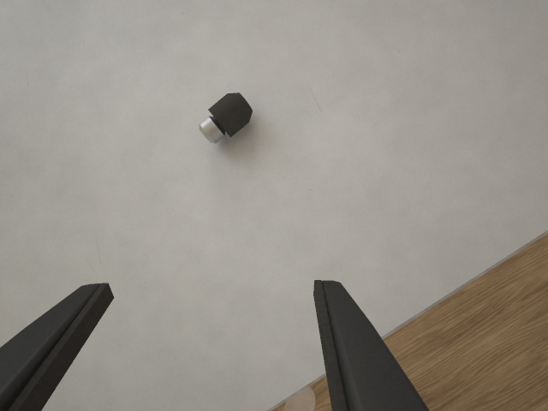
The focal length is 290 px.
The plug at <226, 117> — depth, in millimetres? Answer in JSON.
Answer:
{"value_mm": 198}
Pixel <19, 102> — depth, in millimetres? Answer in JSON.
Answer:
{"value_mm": 278}
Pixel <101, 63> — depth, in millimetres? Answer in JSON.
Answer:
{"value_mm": 266}
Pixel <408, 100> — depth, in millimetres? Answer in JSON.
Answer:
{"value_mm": 197}
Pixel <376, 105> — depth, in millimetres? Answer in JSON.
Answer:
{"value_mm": 201}
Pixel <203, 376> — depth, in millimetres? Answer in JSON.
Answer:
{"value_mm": 186}
